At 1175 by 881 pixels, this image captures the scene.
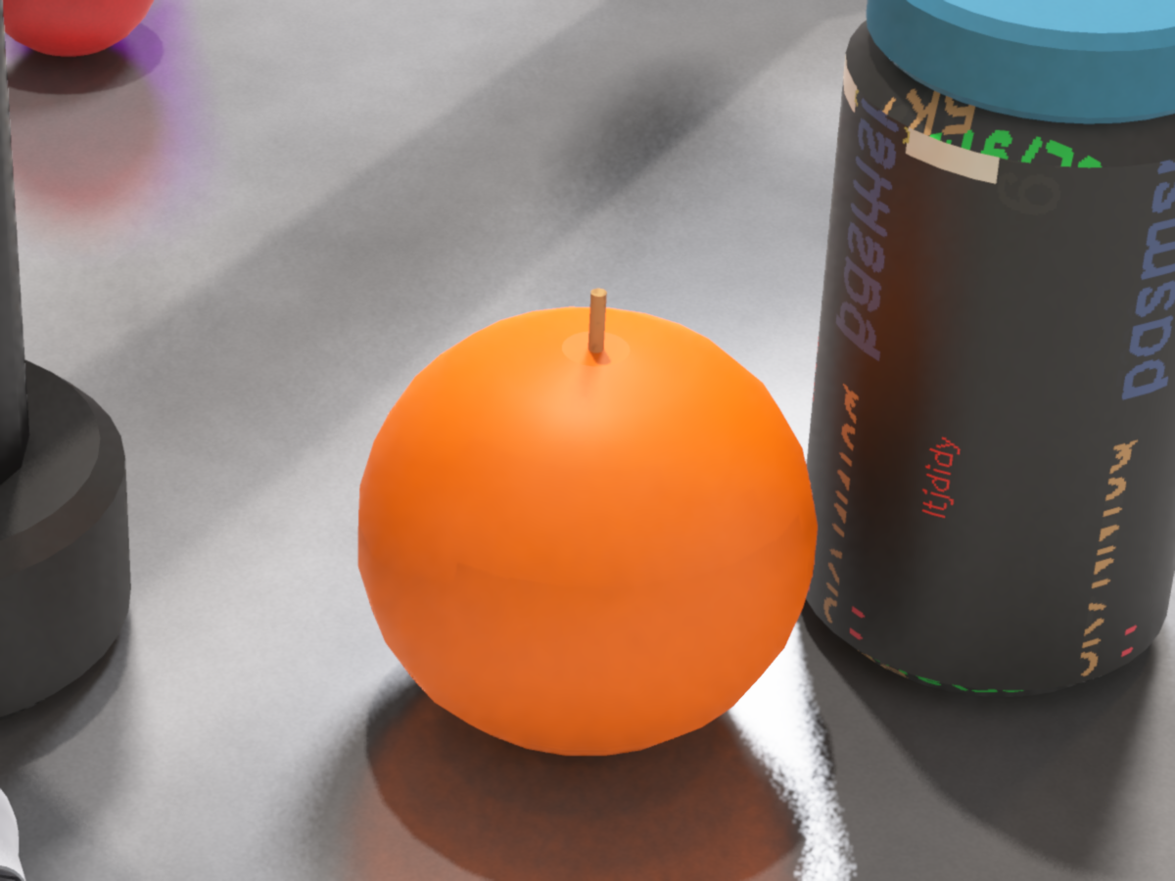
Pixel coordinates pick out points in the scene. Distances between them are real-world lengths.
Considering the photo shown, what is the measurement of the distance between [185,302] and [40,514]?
5.21 inches

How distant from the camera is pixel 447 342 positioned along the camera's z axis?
628 millimetres

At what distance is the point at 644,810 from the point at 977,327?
3.69 inches

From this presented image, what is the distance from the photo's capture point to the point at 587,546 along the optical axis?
0.478 meters

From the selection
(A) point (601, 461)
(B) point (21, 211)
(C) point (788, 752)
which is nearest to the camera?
(A) point (601, 461)

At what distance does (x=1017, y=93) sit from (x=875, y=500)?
0.260ft

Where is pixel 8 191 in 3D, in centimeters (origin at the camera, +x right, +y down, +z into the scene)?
(-9.1, -3.9, 49.9)

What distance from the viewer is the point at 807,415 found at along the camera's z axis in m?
0.611

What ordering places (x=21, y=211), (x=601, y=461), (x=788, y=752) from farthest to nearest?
(x=21, y=211)
(x=788, y=752)
(x=601, y=461)

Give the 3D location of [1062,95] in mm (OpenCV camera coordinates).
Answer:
(71, -51, 473)

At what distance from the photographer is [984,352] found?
1.628 feet

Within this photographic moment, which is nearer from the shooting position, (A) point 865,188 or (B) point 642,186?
(A) point 865,188

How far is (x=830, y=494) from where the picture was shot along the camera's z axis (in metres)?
0.532

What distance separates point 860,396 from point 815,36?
253 millimetres

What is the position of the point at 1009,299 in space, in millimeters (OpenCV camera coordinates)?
(65, -22, 490)

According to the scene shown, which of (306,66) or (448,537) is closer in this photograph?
(448,537)

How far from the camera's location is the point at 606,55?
2.427ft

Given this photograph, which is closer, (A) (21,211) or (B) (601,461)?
(B) (601,461)

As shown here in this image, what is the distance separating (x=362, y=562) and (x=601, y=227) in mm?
180

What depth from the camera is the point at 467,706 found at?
498mm

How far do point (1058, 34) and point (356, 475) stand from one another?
0.175 metres

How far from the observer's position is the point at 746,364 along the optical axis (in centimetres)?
62.6

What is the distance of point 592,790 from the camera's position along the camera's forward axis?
0.513 metres
